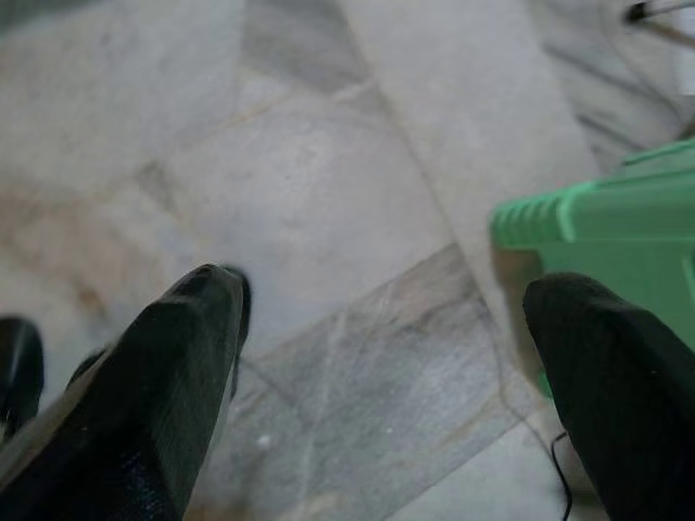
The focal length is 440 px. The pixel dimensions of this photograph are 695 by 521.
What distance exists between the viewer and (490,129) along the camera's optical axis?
0.718m

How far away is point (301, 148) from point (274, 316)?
0.828 ft

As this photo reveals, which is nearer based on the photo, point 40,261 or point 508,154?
point 40,261

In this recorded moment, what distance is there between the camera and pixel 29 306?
0.585 metres

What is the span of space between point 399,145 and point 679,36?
0.613 meters

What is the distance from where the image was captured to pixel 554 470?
733 mm

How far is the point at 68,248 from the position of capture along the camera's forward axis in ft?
1.949

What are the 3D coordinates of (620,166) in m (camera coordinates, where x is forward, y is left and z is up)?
(0.791, -0.493, 0.166)

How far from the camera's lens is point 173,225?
619 mm

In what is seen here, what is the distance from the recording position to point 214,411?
88 mm

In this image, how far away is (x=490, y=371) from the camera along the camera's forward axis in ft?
2.330

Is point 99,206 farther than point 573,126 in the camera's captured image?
No

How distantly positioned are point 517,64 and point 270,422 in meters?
0.701

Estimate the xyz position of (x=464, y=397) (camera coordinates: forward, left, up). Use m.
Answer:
(0.702, -0.185, -0.224)

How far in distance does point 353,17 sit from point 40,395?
0.701 metres

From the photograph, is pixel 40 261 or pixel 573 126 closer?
pixel 40 261

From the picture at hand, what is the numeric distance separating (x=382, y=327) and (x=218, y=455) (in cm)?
30.2

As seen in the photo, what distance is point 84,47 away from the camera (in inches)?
23.53

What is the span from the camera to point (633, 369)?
0.064 m

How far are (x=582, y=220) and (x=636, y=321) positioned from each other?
0.520 m

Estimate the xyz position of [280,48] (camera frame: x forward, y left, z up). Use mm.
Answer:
(647, 101, 311)
